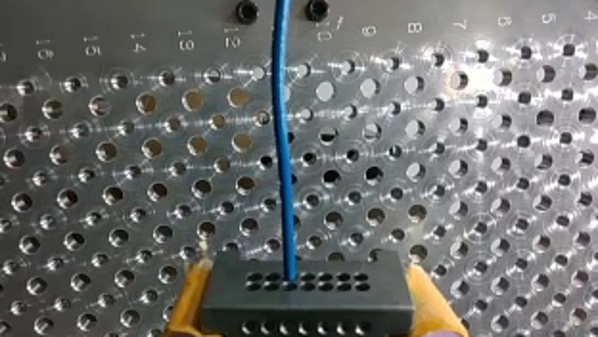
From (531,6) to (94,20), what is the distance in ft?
0.624

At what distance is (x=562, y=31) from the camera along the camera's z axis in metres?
0.264

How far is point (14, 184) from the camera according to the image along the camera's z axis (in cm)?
25.9

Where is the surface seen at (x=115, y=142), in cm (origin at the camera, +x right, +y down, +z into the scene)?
(-8.2, -1.1, 25.9)

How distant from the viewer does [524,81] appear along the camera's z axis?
26.6cm

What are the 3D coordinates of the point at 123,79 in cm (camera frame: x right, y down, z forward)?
(-7.7, -3.9, 25.5)

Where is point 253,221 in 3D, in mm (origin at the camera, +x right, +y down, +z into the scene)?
(-21, 25, 272)

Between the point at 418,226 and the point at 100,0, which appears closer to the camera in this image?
the point at 100,0

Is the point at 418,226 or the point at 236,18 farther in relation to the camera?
the point at 418,226

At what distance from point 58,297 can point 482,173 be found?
0.207 metres

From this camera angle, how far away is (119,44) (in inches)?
9.93

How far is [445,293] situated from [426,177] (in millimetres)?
60

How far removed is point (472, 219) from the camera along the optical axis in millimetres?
276

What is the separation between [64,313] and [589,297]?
256 millimetres

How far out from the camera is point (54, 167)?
0.259 meters

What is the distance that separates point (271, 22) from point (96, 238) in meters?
0.126

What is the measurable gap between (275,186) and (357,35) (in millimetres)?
77

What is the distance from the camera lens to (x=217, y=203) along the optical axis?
26.6 centimetres

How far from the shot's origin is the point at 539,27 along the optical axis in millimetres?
263

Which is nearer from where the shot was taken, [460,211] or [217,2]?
[217,2]

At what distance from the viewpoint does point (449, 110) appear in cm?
26.6
